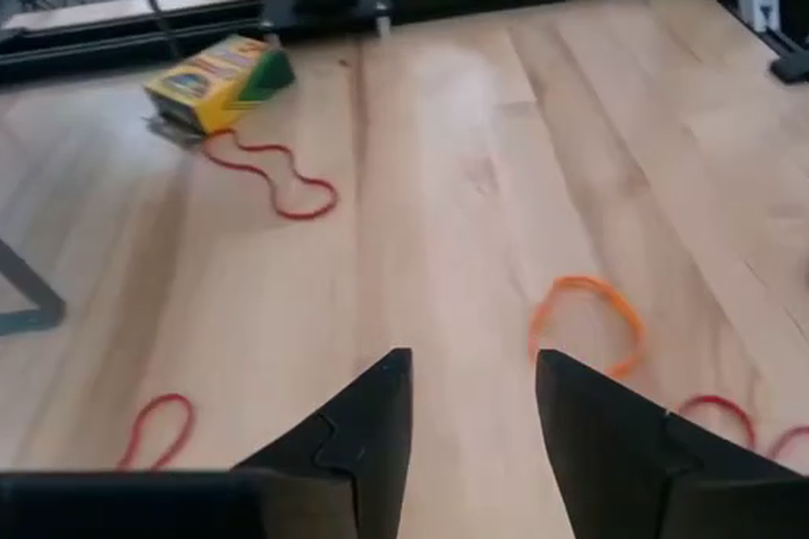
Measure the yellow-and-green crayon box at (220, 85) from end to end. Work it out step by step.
True span ≈ 11.0 cm
Endpoints: (163, 117), (281, 52)
Span in pixels = sqrt((281 - 163)^2 + (117 - 52)^2) = 135 px
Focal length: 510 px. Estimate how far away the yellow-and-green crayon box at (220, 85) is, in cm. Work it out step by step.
Depth = focal length * true span / span in pixels = 510 * 11.0 / 135 = 41.6 cm
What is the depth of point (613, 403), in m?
0.077
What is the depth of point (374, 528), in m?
0.070
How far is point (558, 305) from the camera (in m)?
0.267
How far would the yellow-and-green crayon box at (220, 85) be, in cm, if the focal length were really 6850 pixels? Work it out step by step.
Depth = focal length * true span / span in pixels = 6850 * 11.0 / 135 = 558.1 cm
